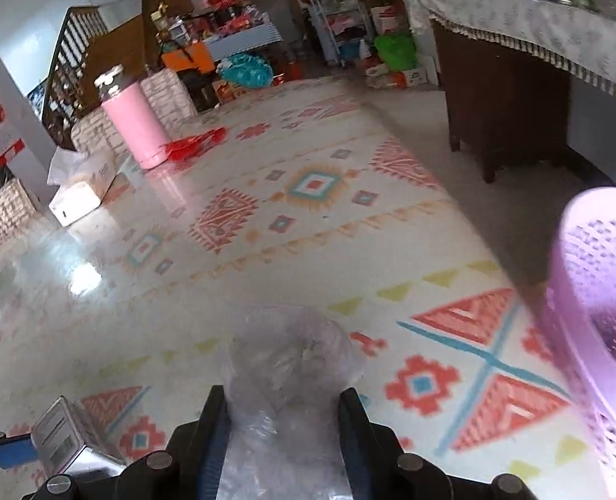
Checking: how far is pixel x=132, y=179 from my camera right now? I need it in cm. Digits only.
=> 52.4
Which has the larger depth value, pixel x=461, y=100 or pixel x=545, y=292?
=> pixel x=461, y=100
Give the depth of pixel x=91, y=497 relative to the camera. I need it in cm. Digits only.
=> 5.0
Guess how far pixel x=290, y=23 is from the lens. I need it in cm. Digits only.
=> 377.9
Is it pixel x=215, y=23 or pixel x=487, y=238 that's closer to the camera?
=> pixel x=487, y=238
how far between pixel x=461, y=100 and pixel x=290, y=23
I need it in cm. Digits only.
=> 339.8
